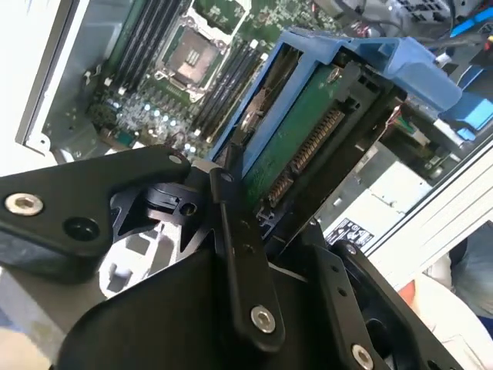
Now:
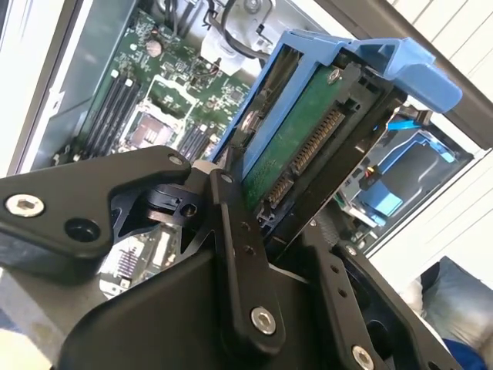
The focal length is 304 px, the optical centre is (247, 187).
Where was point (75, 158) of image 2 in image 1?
[107, 82]
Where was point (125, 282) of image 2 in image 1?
hidden
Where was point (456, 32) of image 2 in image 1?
out of view
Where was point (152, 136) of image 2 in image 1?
[194, 57]
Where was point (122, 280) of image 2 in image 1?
hidden
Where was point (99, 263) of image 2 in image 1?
on the gripper
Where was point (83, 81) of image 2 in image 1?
out of view
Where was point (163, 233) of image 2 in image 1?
hidden
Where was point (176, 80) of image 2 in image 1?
out of view
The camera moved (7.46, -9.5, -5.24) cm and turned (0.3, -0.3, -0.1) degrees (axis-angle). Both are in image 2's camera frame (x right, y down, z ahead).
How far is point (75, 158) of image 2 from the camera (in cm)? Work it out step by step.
Match in image 1: (107, 82)
Lens distortion: small
With the camera's turn undone = (107, 82) rotated by (-0.3, 0.3, 0.1) degrees = (109, 84)
Shift in y = 84 − 158 = -74 px
Pixels from centre = 84 − 187 = -103 px
Depth = (focal length × move down − pixels from centre × move ahead) / shift = (304 × (-9.5) − (-103) × (-5.24)) / (-74) = (-2888 − 539.72) / (-74) = -3427.72 / (-74) = 46.3 cm
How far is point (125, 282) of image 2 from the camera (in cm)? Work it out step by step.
Match in image 1: hidden, so can't triangulate
Depth ≈ 42.3 cm
